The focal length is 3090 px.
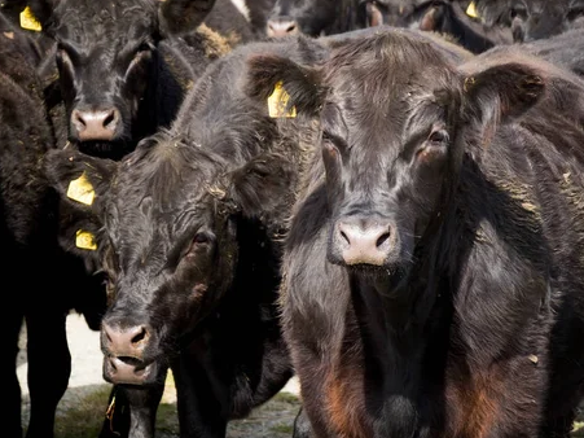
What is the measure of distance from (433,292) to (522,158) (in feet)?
4.59

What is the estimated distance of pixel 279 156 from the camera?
15139 mm

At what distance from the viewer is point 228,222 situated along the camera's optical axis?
14.4 metres

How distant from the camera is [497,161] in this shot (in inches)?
488

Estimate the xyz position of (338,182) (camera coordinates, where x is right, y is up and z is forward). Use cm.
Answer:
(17, 13, 1098)

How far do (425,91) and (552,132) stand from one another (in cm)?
274

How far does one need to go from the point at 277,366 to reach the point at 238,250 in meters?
0.69

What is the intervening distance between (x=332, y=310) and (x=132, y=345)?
1.53 metres

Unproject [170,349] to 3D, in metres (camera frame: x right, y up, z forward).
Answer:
(-0.54, -0.57, 13.57)

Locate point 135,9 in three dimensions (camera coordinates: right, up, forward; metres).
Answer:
(-0.93, 1.24, 18.35)

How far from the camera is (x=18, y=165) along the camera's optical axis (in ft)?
54.1

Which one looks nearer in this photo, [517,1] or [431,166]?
[431,166]

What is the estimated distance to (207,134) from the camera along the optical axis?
15.5 metres

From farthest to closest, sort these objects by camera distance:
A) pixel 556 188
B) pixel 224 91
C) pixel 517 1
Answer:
1. pixel 517 1
2. pixel 224 91
3. pixel 556 188

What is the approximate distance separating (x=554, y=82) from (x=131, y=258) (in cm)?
227

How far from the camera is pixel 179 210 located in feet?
45.7

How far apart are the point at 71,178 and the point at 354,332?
11.4 ft

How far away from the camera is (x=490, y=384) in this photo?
37.6 ft

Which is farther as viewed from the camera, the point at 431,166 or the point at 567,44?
the point at 567,44

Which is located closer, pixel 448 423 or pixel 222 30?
pixel 448 423

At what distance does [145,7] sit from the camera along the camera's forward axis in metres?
18.5

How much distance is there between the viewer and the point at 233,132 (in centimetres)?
1549

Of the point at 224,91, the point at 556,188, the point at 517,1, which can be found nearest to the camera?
the point at 556,188
